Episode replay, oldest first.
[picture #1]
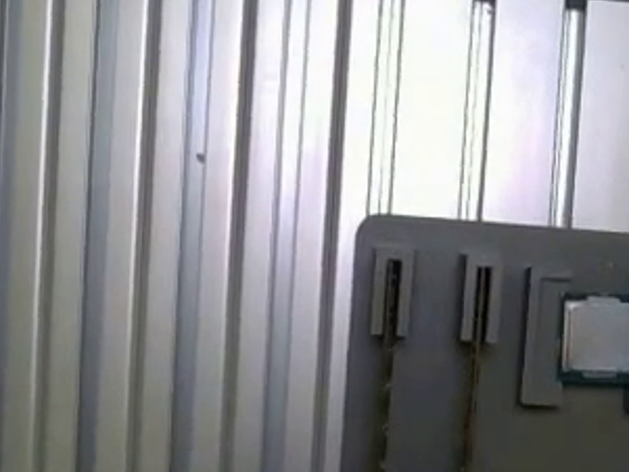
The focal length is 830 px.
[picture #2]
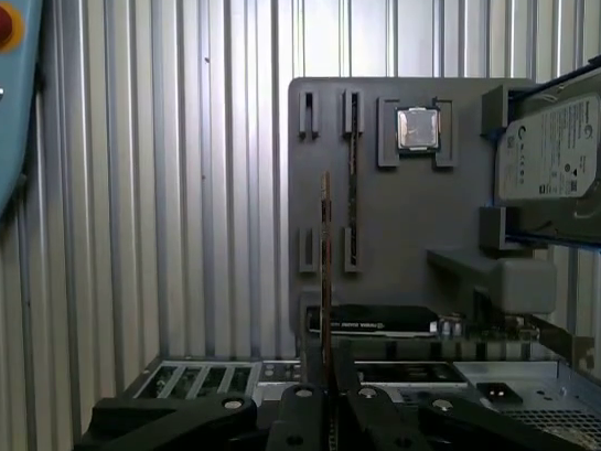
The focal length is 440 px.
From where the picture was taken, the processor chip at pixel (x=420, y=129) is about 13.8 inches away.
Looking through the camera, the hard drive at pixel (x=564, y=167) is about 10.8 inches away.
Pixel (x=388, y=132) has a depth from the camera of 13.9 inches.
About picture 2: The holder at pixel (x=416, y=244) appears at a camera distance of 14.4 inches.
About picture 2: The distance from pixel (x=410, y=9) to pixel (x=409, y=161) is 5.0 inches.
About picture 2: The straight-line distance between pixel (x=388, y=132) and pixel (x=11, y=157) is 11.6 inches.
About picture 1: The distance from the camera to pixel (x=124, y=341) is 14.2 inches.
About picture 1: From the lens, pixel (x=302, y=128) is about 14.2 inches away.
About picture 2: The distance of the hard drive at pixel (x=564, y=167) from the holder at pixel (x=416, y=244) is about 5.0 inches.
